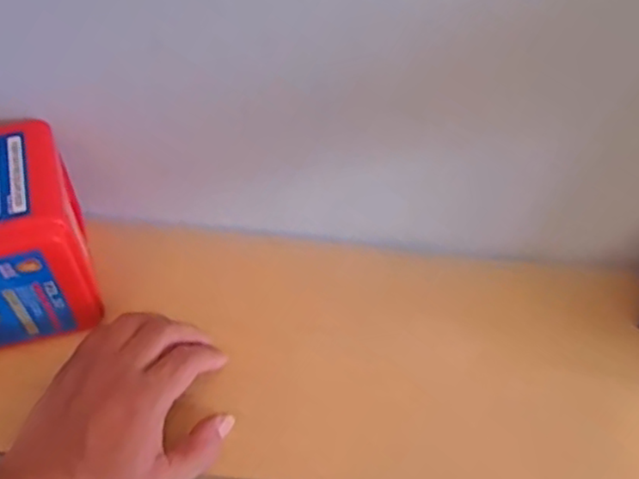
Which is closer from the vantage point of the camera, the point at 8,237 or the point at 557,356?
the point at 8,237

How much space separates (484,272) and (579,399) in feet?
0.400

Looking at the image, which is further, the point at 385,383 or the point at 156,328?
the point at 385,383

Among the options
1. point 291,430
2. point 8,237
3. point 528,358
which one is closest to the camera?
point 8,237

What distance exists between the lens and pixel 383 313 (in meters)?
0.566

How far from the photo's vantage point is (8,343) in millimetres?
496

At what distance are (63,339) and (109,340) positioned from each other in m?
0.074

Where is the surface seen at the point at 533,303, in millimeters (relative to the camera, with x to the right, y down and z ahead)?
(174, 52, 564)

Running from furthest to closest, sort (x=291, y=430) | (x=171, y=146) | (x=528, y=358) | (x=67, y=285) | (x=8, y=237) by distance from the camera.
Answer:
(x=171, y=146) → (x=528, y=358) → (x=291, y=430) → (x=67, y=285) → (x=8, y=237)

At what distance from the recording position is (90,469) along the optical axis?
1.395 feet

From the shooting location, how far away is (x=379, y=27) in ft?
2.228

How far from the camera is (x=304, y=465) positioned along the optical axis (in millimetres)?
489

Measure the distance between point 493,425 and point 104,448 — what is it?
0.973 ft

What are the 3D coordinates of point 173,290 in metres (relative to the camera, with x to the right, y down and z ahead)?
(-0.123, 0.042, 0.553)

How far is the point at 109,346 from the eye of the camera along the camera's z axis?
0.462 meters

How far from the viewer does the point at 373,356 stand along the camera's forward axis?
1.795 ft

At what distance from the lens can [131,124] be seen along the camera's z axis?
59.4cm

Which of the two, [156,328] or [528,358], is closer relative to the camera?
[156,328]

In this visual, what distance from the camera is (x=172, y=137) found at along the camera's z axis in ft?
2.028

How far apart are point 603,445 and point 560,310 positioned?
107 millimetres

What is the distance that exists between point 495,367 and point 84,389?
319 millimetres

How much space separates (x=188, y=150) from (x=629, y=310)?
405 mm

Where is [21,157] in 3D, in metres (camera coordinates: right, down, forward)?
(-0.202, -0.055, 0.439)
